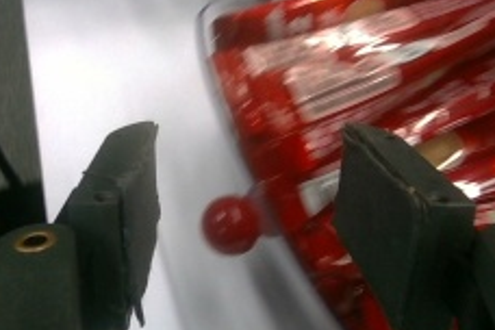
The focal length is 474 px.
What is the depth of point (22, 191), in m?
0.392
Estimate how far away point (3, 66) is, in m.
1.063
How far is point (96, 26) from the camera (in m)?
0.235
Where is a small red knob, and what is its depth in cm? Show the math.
Position in the image: (231, 224)
Opposite edges: (232, 196), (232, 255)
Apparent size = 255 - 196 = 59 px
Physical size ~ 1.7 cm
Depth = focal length * physical size / apparent size = 474 * 1.7 / 59 = 13.7 cm
